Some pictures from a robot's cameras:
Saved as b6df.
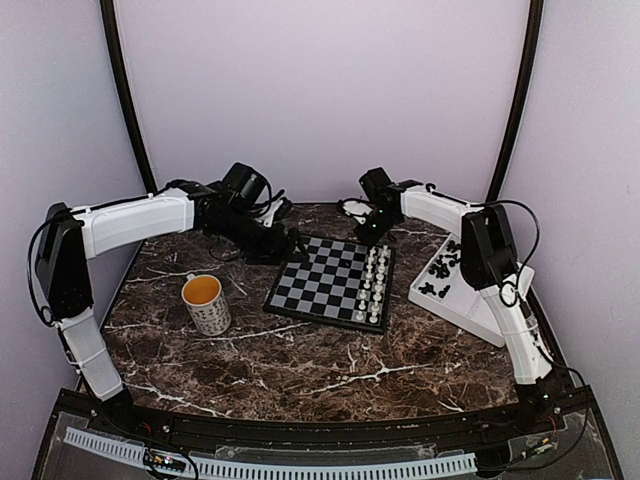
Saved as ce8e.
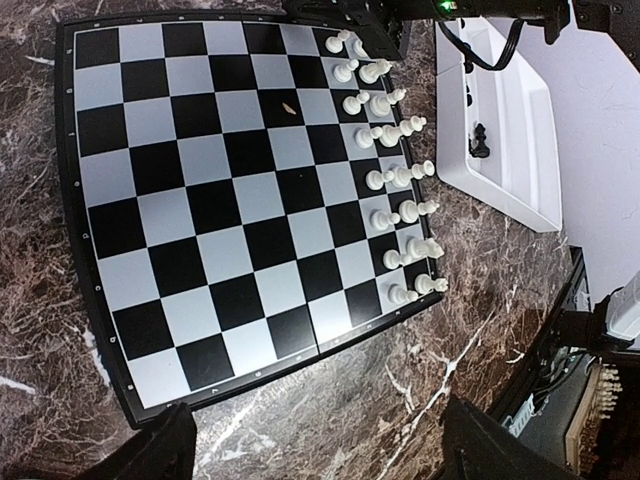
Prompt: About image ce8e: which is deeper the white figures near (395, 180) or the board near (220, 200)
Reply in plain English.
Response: the white figures

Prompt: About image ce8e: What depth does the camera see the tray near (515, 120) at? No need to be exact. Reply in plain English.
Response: Roughly 41 cm.

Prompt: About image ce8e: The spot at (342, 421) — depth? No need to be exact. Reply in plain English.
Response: It's about 27 cm away.

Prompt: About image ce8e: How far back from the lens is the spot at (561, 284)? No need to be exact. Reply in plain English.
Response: Close to 50 cm.

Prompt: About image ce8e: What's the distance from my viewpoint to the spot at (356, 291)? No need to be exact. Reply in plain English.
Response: Estimated at 26 cm.

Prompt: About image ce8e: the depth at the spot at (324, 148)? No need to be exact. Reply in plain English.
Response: It's about 26 cm away.

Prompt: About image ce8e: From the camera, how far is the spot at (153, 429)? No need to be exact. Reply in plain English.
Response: The spot at (153, 429) sits about 7 cm away.

